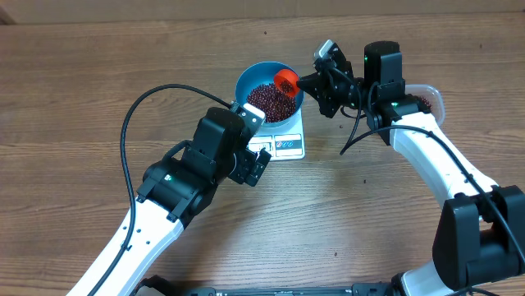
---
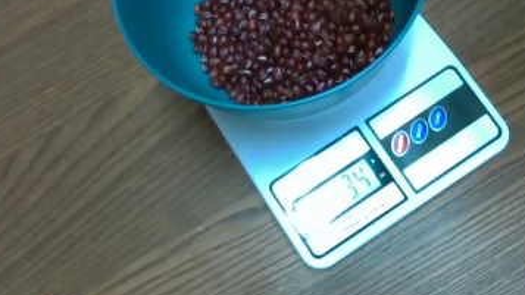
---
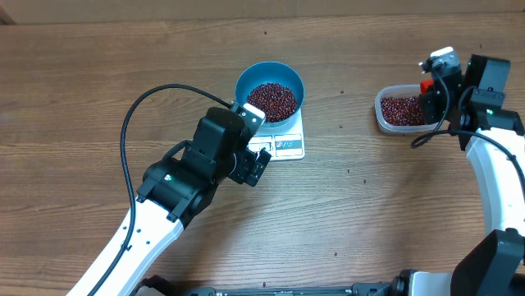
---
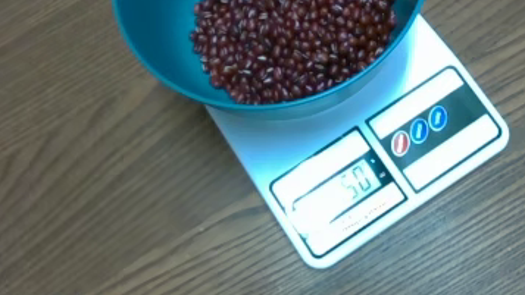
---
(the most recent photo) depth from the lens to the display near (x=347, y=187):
29 cm
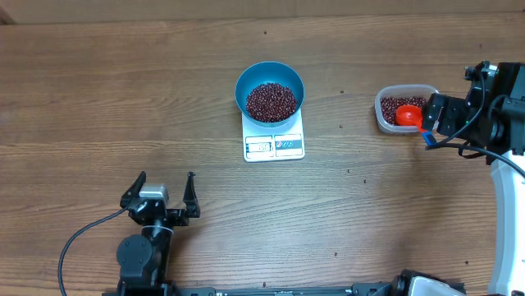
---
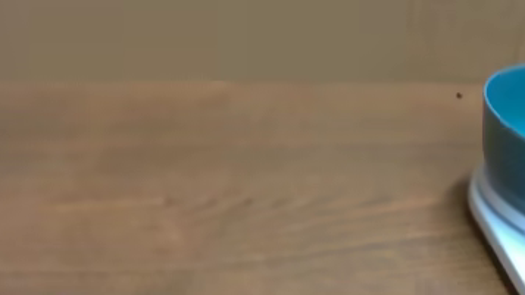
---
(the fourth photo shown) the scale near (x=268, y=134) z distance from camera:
31 cm
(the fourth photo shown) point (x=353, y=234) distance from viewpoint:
29 cm
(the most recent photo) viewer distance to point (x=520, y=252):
30 cm
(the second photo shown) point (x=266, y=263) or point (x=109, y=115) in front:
Point (x=266, y=263)
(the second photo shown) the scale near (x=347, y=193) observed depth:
29 cm
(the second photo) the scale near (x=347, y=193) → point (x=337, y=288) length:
6 cm
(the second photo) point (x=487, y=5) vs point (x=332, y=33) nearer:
Point (x=332, y=33)
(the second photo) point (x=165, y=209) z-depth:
33 cm
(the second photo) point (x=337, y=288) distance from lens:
29 cm
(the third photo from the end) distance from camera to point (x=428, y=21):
33 cm
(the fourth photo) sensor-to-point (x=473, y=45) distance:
32 cm
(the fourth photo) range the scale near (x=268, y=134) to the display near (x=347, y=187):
6 cm
